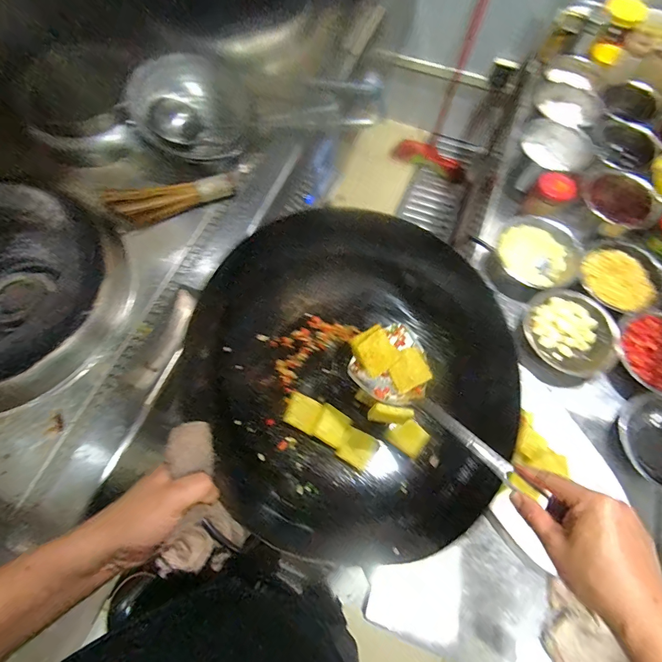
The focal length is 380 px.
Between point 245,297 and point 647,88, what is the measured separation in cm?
98.7

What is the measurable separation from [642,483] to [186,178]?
1105 mm

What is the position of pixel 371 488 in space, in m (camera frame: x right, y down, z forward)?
(0.054, 0.212, 0.503)

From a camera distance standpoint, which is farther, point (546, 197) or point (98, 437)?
point (546, 197)

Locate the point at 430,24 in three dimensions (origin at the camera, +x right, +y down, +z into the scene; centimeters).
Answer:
(39.4, -120.9, 148.2)

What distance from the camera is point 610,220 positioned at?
0.76 meters

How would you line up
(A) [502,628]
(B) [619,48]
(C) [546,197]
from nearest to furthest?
1. (A) [502,628]
2. (C) [546,197]
3. (B) [619,48]

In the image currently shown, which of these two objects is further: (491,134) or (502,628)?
(491,134)

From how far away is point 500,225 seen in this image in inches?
30.96

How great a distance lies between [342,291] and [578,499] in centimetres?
38.0

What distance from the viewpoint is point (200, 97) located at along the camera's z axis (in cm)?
92.9

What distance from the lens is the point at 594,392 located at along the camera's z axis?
2.222 feet

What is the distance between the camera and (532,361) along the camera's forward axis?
0.72m

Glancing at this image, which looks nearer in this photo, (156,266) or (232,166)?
(156,266)

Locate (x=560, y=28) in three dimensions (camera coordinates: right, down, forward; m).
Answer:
(0.568, -0.749, 0.927)

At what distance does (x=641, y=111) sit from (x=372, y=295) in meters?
0.80

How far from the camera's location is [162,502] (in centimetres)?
33.5

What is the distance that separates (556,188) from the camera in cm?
75.7

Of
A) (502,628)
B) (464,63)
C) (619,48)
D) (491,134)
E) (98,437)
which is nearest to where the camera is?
(502,628)

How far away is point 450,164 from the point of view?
5.767 ft

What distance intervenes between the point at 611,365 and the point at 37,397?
107.2 centimetres

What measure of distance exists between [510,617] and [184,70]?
125.6 cm

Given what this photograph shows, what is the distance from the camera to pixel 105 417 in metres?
0.68
